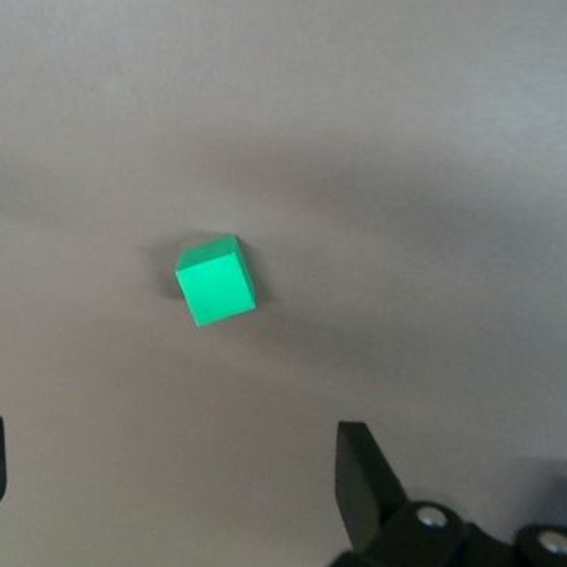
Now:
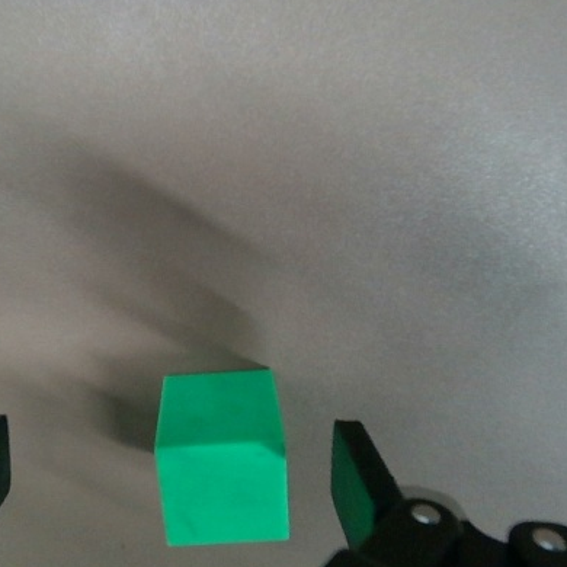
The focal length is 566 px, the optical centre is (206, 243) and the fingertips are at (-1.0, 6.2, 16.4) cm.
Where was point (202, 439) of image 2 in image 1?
[198, 262]
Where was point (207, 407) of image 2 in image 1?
[200, 252]
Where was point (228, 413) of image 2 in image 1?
[208, 255]
